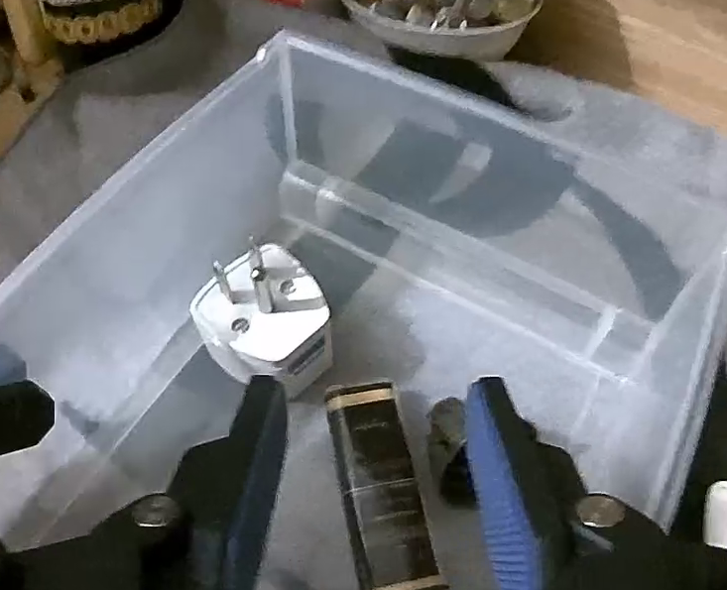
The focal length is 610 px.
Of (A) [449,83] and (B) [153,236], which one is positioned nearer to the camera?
(B) [153,236]

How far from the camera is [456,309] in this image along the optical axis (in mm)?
221

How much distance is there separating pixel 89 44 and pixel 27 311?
0.18 metres

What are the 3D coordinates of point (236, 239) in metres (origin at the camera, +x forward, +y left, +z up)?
(0.223, 0.047, 0.020)

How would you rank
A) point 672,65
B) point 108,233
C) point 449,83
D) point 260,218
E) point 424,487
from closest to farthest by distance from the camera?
point 108,233 → point 424,487 → point 260,218 → point 449,83 → point 672,65

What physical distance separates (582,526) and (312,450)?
12.3cm

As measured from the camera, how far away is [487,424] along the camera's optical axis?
0.11 m

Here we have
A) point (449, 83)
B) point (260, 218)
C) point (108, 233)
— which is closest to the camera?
point (108, 233)

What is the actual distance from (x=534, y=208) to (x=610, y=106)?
0.14 metres

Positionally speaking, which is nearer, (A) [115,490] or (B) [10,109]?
(A) [115,490]

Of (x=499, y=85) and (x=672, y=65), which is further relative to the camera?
(x=672, y=65)

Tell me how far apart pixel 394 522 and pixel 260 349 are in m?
0.06

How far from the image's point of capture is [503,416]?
10.6cm

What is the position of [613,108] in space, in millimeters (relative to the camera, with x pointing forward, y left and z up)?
(284, -128, 94)

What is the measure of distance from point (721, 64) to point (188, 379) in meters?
0.32

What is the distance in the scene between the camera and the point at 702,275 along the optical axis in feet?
0.52

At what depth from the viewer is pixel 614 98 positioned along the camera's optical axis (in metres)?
0.29

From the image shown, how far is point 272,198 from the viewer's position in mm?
230

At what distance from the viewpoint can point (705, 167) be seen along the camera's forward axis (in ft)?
0.87

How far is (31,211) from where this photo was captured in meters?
0.25

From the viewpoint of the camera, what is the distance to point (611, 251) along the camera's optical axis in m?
0.18

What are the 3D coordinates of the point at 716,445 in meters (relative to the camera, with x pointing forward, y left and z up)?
(0.190, -0.126, -0.056)

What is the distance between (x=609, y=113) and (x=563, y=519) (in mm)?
257
